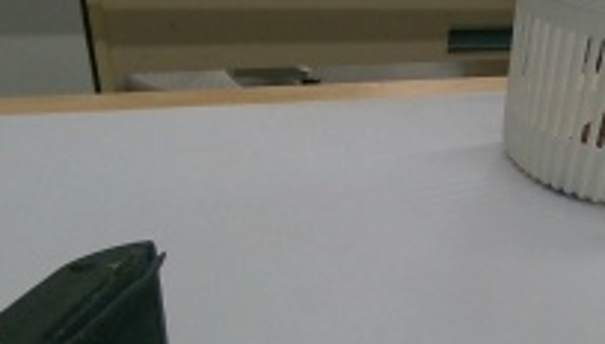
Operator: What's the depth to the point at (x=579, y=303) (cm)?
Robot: approximately 23.6 centimetres
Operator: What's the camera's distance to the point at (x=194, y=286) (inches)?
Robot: approximately 9.9 inches
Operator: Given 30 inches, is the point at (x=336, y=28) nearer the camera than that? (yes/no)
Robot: no
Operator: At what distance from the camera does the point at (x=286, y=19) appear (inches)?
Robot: approximately 58.2 inches
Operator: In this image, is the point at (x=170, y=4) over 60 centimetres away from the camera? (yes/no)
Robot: yes
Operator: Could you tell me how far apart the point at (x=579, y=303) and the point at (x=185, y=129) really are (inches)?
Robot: approximately 9.8 inches
